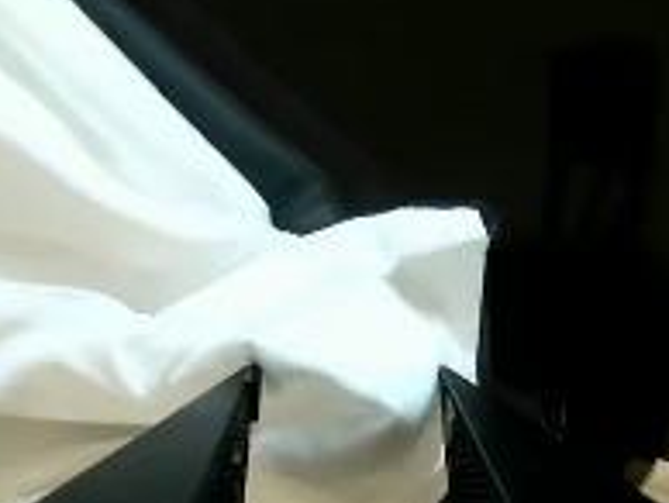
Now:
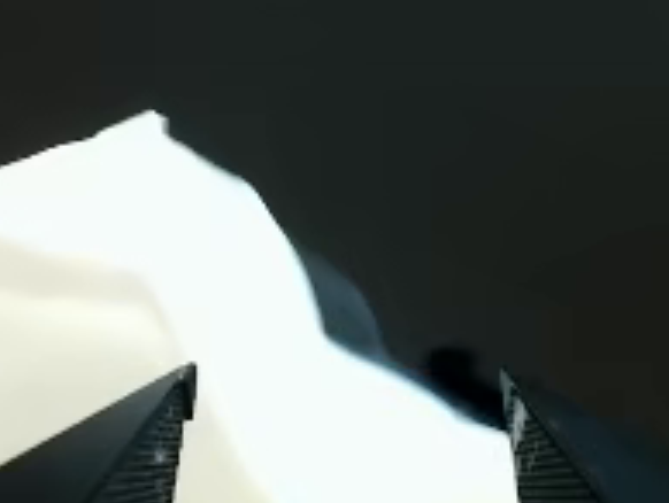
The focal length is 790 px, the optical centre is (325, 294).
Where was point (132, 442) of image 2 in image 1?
on the gripper
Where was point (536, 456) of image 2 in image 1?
on the gripper
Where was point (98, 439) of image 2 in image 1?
on the gripper
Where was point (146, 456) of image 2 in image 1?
on the gripper
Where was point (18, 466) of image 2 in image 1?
on the gripper
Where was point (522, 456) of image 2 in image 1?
on the gripper
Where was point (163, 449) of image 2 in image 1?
on the gripper
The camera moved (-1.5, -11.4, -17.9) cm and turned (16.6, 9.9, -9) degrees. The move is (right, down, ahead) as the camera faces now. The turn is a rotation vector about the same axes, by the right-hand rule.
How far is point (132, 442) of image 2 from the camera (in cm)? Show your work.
Match in image 1: it moves with the camera, so can't triangulate
Depth by eye ≈ 12.9 cm
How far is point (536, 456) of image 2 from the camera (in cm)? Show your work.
Match in image 1: it moves with the camera, so can't triangulate
Depth by eye ≈ 14.3 cm
